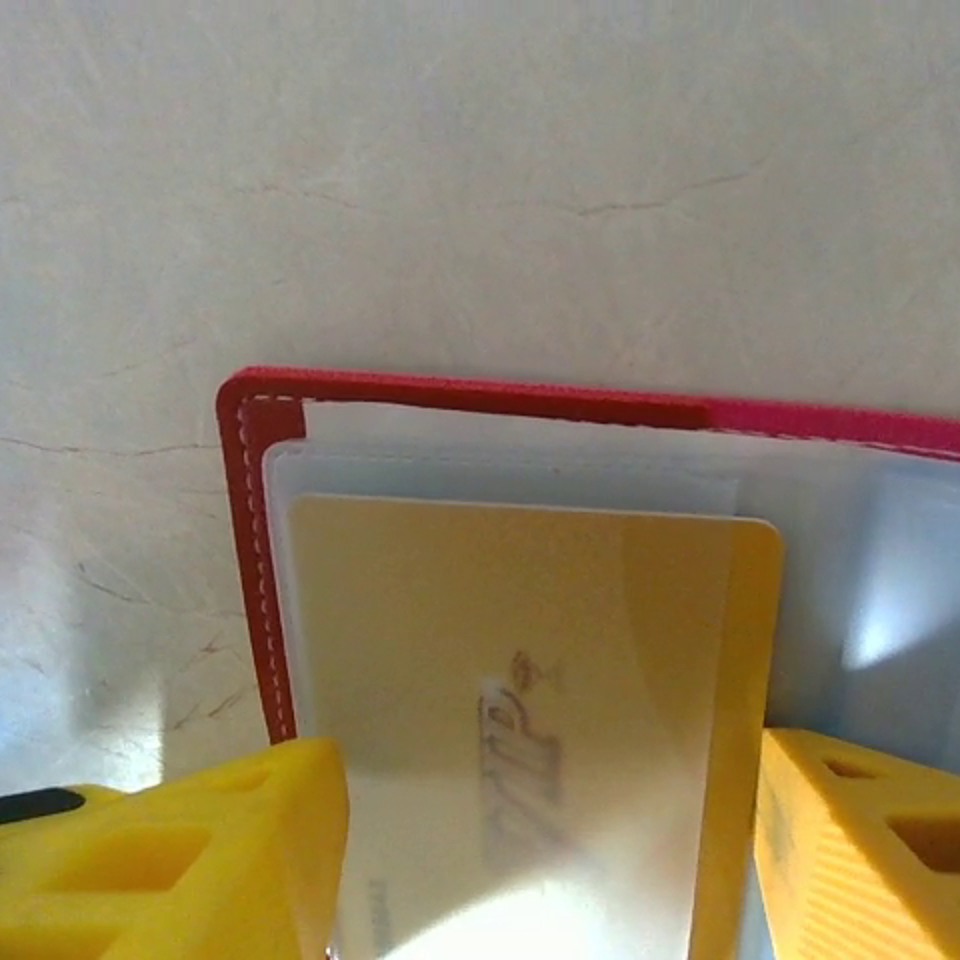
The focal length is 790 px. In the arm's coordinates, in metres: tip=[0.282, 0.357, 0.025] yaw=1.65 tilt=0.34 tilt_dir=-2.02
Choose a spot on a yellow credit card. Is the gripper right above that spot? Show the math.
Yellow credit card: pixel (523, 701)
Where the gripper would land: (549, 767)
Gap right in the picture: about -0.003 m
Gap up in the picture: about 0.009 m
Picture right, in the arm's axes = (cos(yaw), sin(yaw)) = (cos(1.65), sin(1.65)) = (-0.079, 0.997)
Picture up, in the arm's axes = (-sin(yaw), cos(yaw)) = (-0.997, -0.079)
Move = gap right * picture right + gap up * picture up = -0.003 * (-0.079, 0.997) + 0.009 * (-0.997, -0.079) = (-0.009, -0.004) m
Goal = tip + move = (0.282, 0.357) + (-0.009, -0.004) = (0.273, 0.353) m
Distance to move = sqrt((-0.009)^2 + (-0.004)^2) = 0.010 m
Lined up (within 0.02 m)? 0.010 < 0.02, so yes
